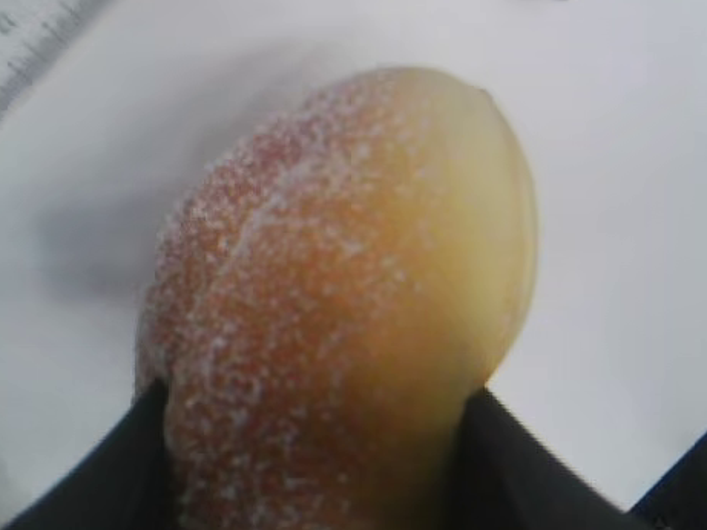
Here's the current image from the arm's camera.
**How far away does the sugar-dusted bread @ (350, 319) sit from the point where this was shot? Reply in plain English.**
The sugar-dusted bread @ (350, 319) lies at roughly 0.088 metres from the camera.

**Point (675, 325) — depth? Reply in plain English.**
The z-distance from the camera to point (675, 325) is 0.173 metres.

**How far is point (529, 130) from where the picture was taken? Reply in plain English.**
Point (529, 130) is at a depth of 0.140 metres.

**Find the depth of point (23, 287). Reply in plain English.**
Measured from the camera, point (23, 287) is 0.131 metres away.

